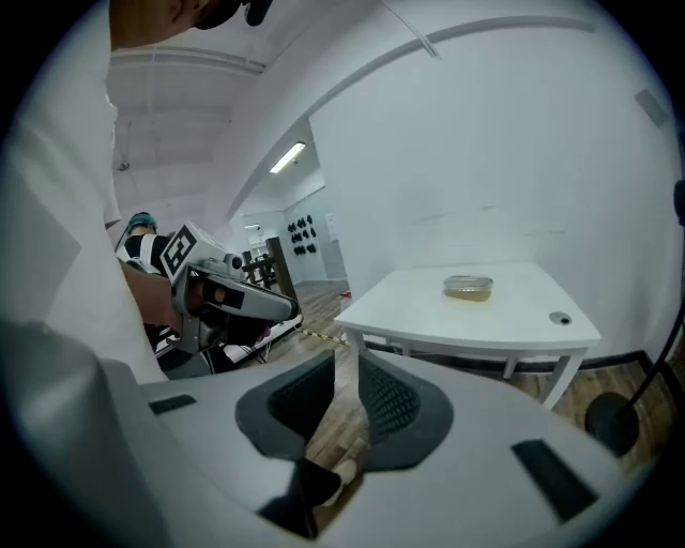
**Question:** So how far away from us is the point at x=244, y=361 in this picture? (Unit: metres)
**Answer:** Its depth is about 1.45 m.

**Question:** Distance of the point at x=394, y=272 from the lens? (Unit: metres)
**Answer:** Approximately 0.95 m.

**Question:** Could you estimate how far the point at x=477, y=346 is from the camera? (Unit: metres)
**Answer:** 0.29 m, roughly.

